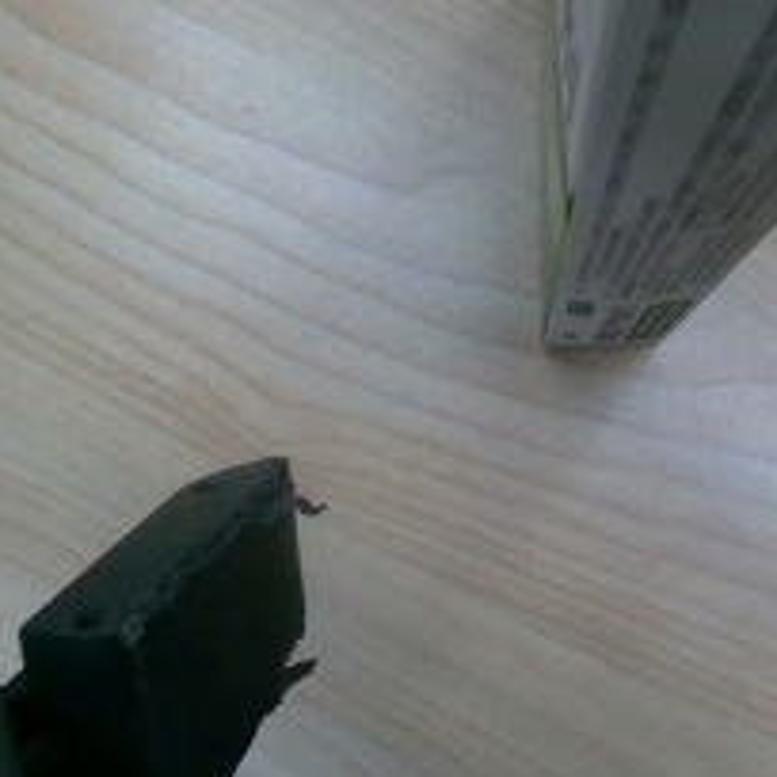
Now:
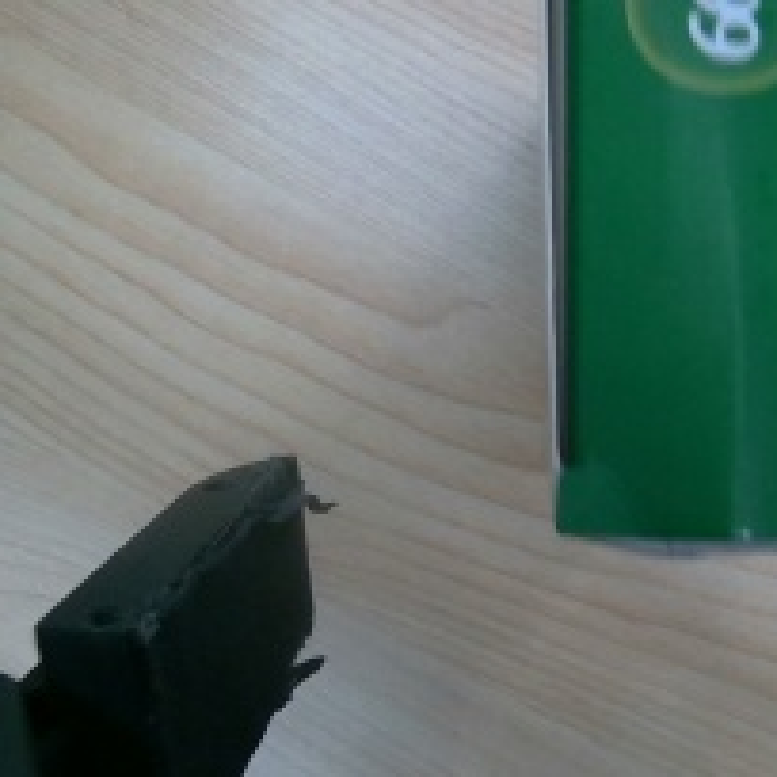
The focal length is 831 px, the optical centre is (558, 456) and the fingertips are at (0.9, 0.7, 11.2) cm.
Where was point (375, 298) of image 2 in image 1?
[348, 165]
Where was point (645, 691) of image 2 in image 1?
[667, 605]
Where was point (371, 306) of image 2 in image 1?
[344, 173]
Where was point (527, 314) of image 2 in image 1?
[521, 181]
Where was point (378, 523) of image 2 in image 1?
[352, 415]
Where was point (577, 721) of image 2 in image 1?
[589, 643]
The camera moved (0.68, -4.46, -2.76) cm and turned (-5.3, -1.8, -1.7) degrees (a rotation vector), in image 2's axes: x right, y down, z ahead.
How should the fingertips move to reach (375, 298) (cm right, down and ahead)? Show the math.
Match in image 1: (348, 165)
Lens distortion: small
With the camera's turn undone = (348, 165) rotated by (5.3, 1.8, 1.7) degrees = (378, 72)
Shift in y = 72 − 298 = -226 px
Pixels from centre = 72 − 456 = -384 px
Depth = (focal length × move down − pixels from centre × move ahead) ÷ shift = (831 × (-4.46) − (-384) × (-2.76)) ÷ (-226) = (-3706.26 − 1059.84) ÷ (-226) = -4766.1 ÷ (-226) = 21.1 cm
Right of the camera = (x − centre x) × depth ÷ focal length = (375 − 558) × 21.1 ÷ 831 = -4.6 cm
Down from the camera = (y − centre y) × depth ÷ focal length = (298 − 456) × 21.1 ÷ 831 = -4.0 cm
From the fingertips = (right, down, depth) − fingertips = (-4.6, -4.0, 21.1) − (0.9, 0.7, 11.2) = (-5.5, -4.7, 9.9) cm
Would the fingertips close on that exact spot? no
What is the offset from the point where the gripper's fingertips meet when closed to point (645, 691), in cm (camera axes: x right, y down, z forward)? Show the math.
Match in image 1: (667, 605)
Lens distortion: small
With the camera's turn undone = (667, 605) rotated by (5.3, 1.8, 1.7) degrees = (689, 531)
Shift in y = 531 − 691 = -160 px
Pixels from centre = 531 − 456 = 75 px
Depth = (focal length × move down − pixels from centre × move ahead) ÷ shift = (831 × (-4.46) − 75 × (-2.76)) ÷ (-160) = (-3706.26 − (-207)) ÷ (-160) = -3499.26 ÷ (-160) = 21.9 cm
Right of the camera = (x − centre x) × depth ÷ focal length = (645 − 558) × 21.9 ÷ 831 = 2.3 cm
Down from the camera = (y − centre y) × depth ÷ focal length = (691 − 456) × 21.9 ÷ 831 = 6.2 cm
From the fingertips = (right, down, depth) − fingertips = (2.3, 6.2, 21.9) − (0.9, 0.7, 11.2) = (1.4, 5.5, 10.7) cm
Would the fingertips close on that exact spot? no
